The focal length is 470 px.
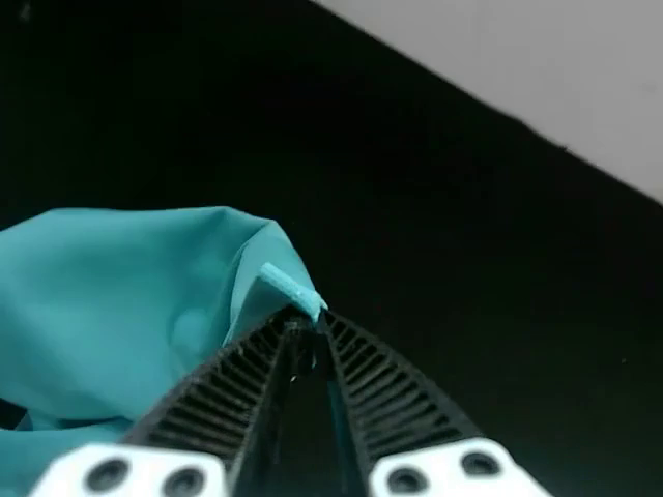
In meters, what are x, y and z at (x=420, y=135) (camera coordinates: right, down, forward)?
(0.079, -0.089, 0.393)

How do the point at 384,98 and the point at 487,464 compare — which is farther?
the point at 384,98

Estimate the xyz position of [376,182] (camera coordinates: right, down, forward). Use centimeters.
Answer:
(4.0, -4.6, 37.0)

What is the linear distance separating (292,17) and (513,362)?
0.329 m

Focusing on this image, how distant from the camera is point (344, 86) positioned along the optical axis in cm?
38.9

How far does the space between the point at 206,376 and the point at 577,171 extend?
1.364ft

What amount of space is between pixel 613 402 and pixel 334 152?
0.290m

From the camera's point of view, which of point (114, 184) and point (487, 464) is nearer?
point (487, 464)

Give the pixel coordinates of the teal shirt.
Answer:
(134, 300)

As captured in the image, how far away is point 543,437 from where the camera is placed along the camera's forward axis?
34.2 centimetres

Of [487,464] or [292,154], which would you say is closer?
[487,464]

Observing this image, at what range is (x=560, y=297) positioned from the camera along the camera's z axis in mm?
379

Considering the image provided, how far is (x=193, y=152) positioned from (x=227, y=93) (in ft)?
0.187

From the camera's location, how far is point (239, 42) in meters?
0.377

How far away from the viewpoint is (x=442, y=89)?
0.411m

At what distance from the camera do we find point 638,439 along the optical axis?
1.176ft

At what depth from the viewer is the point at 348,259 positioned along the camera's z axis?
0.346m

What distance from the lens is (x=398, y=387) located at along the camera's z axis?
97 millimetres
